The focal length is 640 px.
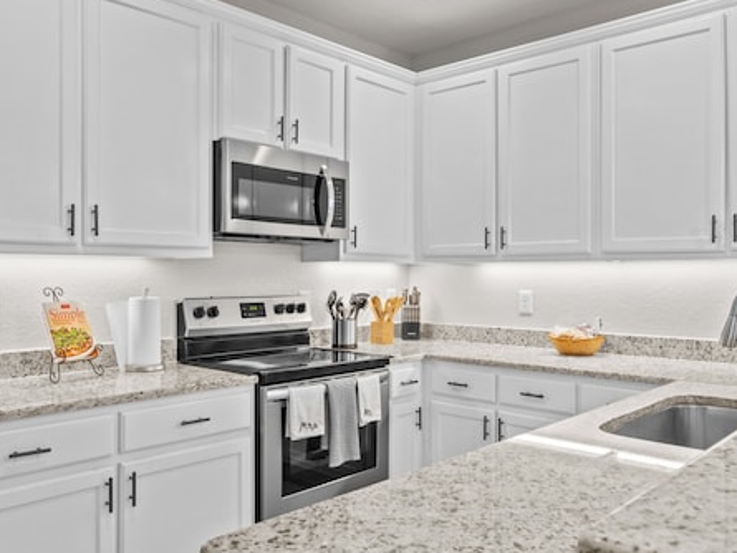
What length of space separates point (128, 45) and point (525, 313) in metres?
2.39

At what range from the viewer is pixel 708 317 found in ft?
9.75

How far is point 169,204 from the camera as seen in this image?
2607mm

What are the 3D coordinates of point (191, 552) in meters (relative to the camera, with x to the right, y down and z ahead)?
(-0.64, 0.99, 2.33)

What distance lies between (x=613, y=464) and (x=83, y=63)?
221 centimetres

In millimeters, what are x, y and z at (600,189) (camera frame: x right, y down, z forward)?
(1089, -408, 2998)

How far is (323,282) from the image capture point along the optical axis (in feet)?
11.9

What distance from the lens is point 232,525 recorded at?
7.97 ft

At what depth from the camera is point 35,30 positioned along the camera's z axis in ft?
7.37

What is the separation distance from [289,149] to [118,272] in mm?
942

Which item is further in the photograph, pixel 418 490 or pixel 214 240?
pixel 214 240

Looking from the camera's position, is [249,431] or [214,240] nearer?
[249,431]

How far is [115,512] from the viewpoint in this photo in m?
2.13

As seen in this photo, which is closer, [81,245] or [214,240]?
[81,245]

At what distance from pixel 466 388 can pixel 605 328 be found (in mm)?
826

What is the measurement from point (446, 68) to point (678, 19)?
1.22 metres

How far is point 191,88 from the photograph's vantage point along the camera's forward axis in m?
2.68

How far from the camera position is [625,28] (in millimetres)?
2916

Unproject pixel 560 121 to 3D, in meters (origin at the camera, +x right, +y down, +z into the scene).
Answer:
(0.94, -0.76, 3.13)

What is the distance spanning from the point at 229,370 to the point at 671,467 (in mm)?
1852

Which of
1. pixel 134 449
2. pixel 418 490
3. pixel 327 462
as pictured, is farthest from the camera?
pixel 327 462

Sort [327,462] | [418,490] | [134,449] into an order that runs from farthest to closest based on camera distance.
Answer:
[327,462], [134,449], [418,490]

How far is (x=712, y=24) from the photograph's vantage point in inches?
105
